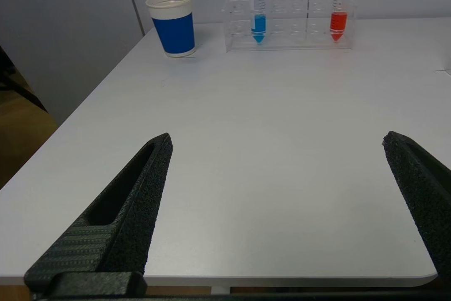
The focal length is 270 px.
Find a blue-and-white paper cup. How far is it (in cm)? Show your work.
Pixel: (176, 34)
Edge pixels: (156, 29), (193, 26)
Size in pixels = √((193 - 156)² + (29 - 26)²) = 37 px
True size ≈ 6.3 cm
Depth = focal length · true size / size in pixels = 270 · 6.3 / 37 = 46.0 cm
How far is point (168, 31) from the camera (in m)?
0.467
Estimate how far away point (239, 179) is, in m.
0.277
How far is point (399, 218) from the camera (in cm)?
23.6
